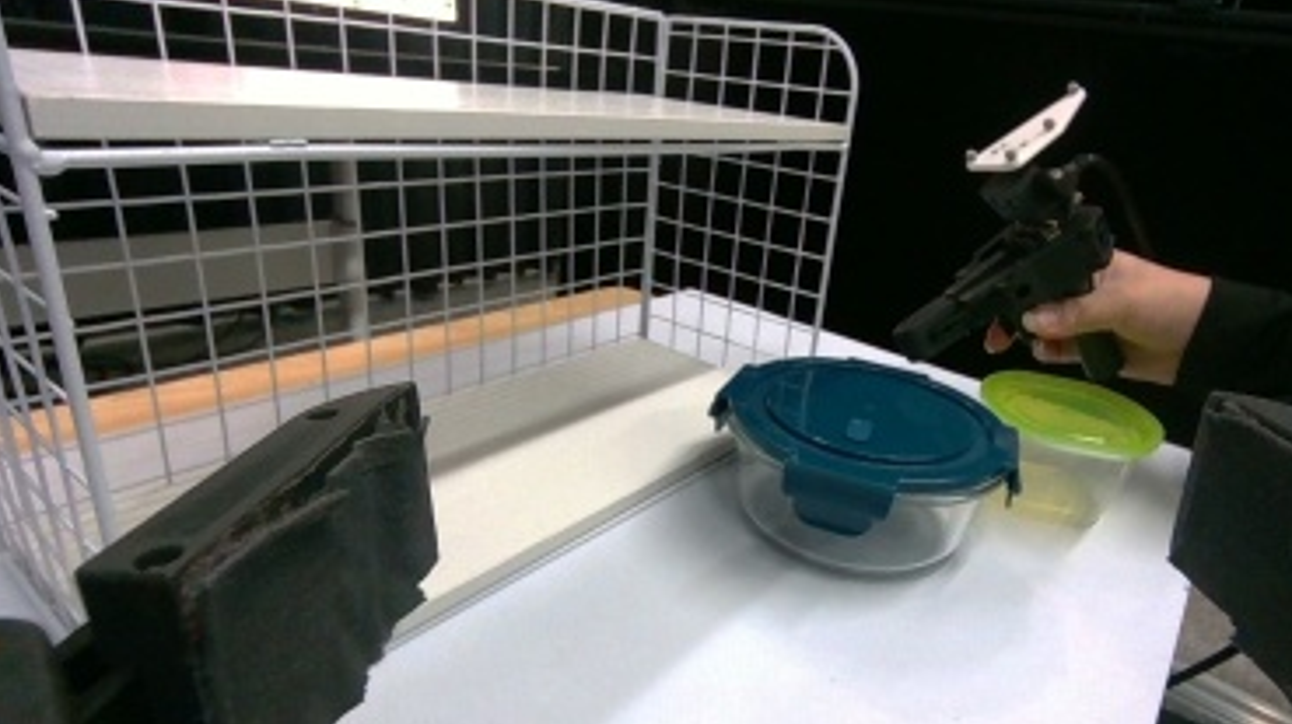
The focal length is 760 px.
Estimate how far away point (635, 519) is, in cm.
39.8
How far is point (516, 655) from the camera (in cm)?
29.9
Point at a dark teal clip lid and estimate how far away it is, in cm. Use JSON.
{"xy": [863, 456], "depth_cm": 34.9}
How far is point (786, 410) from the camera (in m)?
0.389
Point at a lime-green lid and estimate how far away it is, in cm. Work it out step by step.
Pixel: (1073, 442)
Endpoints: (983, 394), (1160, 434)
Size in the image = sqrt((1160 - 983)**2 + (434 - 394)**2) = 181 px
Actual size ~ 9.8 cm
Distance from the camera = focal length * actual size / size in the image = 760 * 9.8 / 181 = 41.1 cm
